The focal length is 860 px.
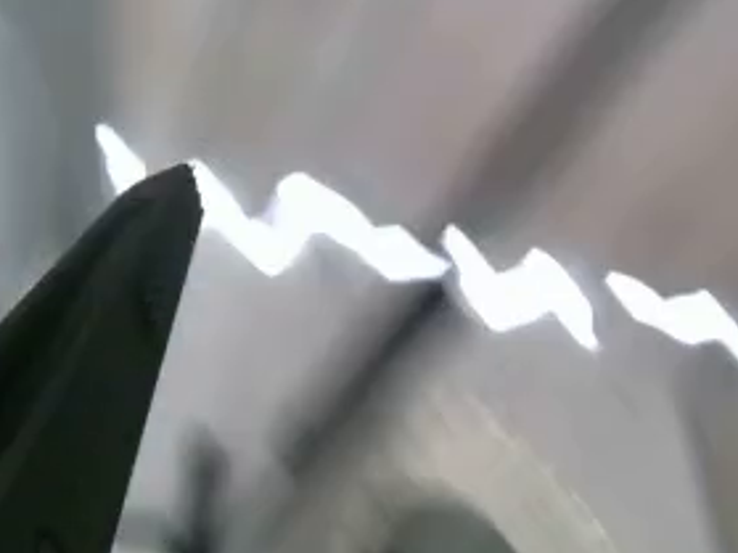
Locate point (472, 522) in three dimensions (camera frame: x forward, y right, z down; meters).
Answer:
(0.993, 0.121, 0.279)

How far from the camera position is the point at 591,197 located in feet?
4.559

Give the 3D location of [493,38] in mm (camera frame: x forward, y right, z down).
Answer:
(1103, 166, -317)

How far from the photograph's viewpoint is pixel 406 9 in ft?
3.521

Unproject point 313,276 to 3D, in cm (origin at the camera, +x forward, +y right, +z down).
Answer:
(146.3, -8.9, -0.4)

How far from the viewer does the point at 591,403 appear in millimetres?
1542

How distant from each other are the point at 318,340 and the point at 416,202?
0.277 m

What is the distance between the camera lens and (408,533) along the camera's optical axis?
1.001 meters

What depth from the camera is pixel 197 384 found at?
1284mm

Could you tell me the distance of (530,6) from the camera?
3.471ft

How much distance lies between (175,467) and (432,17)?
691 mm

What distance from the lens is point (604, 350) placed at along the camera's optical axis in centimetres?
162.4

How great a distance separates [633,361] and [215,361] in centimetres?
80.8

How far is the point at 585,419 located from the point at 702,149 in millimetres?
528

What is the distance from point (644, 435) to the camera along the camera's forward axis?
1556 mm

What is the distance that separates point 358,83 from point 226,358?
0.458 metres

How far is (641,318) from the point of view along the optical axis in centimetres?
170.3

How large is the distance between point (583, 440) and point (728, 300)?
44.7cm
